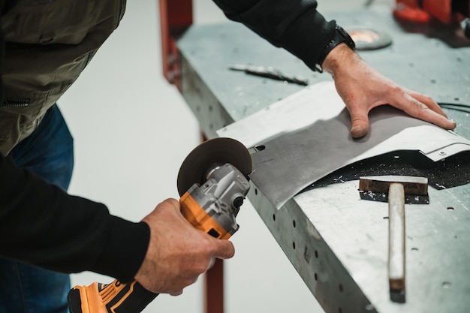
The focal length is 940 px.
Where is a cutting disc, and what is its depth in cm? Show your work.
Position in the image: (211, 159)
Edge pixels: (178, 175), (245, 147)
Size in the image = √((245 - 178)² + (175 - 147)²) = 73 px
Physical size ≈ 12.2 cm
Depth = focal length × physical size / size in the image = 940 × 12.2 / 73 = 157.1 cm
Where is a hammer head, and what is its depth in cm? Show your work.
Position in the image: (388, 180)
Edge pixels: (359, 182), (426, 185)
Size in the image = √((426 - 359)² + (185 - 182)²) = 67 px
Physical size ≈ 11.3 cm
Depth = focal length × physical size / size in the image = 940 × 11.3 / 67 = 158.5 cm
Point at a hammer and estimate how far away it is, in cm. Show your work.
Position in the image: (395, 218)
Edge pixels: (393, 176), (398, 290)
Size in the image = √((398 - 393)² + (290 - 176)²) = 114 px
Physical size ≈ 18.2 cm
Depth = focal length × physical size / size in the image = 940 × 18.2 / 114 = 150.1 cm
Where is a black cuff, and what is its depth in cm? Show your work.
Position in the image: (123, 249)
Edge pixels: (112, 276), (134, 223)
Size in the image = √((134 - 112)² + (276 - 223)²) = 57 px
Physical size ≈ 8.7 cm
Depth = focal length × physical size / size in the image = 940 × 8.7 / 57 = 143.5 cm
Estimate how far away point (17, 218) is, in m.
1.355
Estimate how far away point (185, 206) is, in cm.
150.7
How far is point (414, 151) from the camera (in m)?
1.631
